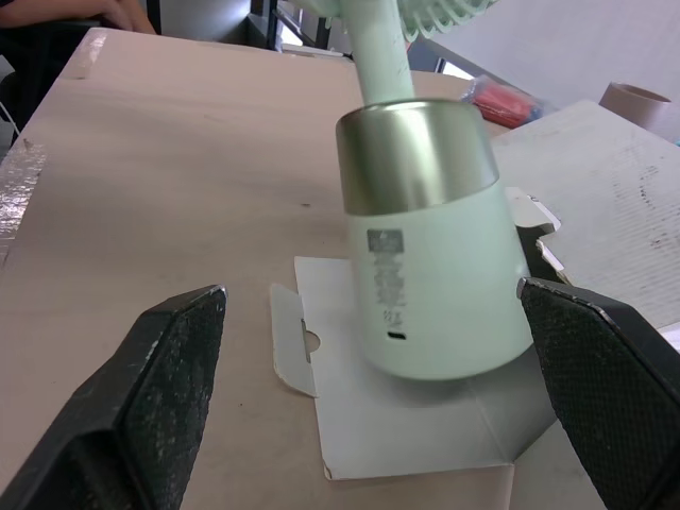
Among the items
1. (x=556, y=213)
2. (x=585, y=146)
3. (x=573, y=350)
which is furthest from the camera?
(x=585, y=146)

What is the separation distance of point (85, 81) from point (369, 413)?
46.3cm

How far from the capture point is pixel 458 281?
17.1cm

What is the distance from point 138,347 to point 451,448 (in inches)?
6.54

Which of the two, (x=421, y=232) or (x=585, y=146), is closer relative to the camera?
(x=421, y=232)

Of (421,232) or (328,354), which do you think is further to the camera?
(328,354)

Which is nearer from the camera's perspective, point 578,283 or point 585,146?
point 578,283

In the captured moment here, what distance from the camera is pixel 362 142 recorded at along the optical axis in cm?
17.4

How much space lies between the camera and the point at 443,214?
0.550ft

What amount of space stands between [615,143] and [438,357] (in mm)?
169

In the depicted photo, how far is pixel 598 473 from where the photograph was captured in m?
0.071

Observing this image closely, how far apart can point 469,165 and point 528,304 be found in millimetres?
89

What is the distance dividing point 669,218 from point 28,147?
425 millimetres

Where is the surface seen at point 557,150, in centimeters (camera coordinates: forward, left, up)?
(24.5, -13.0, 6.4)

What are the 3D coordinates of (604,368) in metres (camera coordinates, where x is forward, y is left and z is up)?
(0.070, -0.045, -0.019)

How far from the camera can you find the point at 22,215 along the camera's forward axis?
10.31 inches

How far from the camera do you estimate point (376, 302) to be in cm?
18.5

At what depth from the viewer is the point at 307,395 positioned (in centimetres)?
19.8

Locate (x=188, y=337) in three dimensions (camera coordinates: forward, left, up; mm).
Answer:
(77, 28, -15)

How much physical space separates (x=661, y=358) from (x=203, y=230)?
266 mm

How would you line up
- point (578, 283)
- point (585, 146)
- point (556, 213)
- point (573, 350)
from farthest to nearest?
point (585, 146)
point (556, 213)
point (578, 283)
point (573, 350)

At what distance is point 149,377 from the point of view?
6.3 centimetres

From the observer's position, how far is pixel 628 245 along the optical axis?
18.4cm
